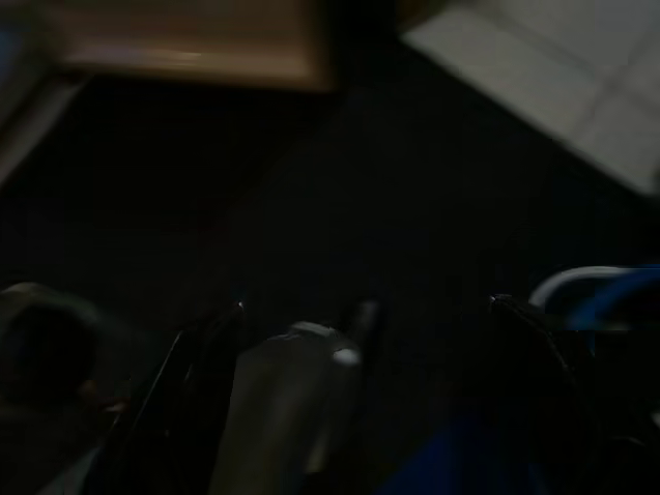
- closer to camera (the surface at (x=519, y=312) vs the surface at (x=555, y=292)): the surface at (x=519, y=312)
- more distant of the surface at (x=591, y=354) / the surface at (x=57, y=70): the surface at (x=57, y=70)
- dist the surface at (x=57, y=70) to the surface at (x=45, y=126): 4.0 inches
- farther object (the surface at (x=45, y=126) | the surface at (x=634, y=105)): the surface at (x=45, y=126)
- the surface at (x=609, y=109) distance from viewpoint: 22.6 inches
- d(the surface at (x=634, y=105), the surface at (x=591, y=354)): 25.5 inches
